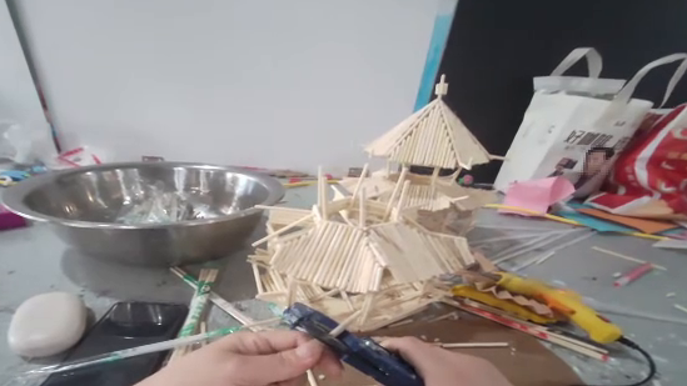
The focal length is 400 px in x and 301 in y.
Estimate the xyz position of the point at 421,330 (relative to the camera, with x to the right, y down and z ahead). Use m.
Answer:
(0.083, 0.188, 0.387)

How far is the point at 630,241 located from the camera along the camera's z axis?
72.5 cm

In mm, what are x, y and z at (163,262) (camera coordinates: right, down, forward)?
(-224, 111, 468)

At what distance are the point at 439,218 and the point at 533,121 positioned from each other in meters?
0.524

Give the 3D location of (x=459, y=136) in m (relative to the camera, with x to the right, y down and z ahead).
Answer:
(0.149, -0.092, 0.577)

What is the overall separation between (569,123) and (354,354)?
2.846 ft

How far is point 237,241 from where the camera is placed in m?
0.497

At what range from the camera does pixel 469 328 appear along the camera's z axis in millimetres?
398

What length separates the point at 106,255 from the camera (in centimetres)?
45.8

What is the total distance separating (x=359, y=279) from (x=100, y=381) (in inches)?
9.42

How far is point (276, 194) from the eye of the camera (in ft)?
1.749

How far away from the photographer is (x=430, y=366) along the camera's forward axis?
0.706 feet

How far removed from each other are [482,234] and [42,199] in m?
0.650

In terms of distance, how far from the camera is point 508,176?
974mm

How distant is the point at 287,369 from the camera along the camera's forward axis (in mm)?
189

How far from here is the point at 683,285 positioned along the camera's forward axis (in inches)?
22.27
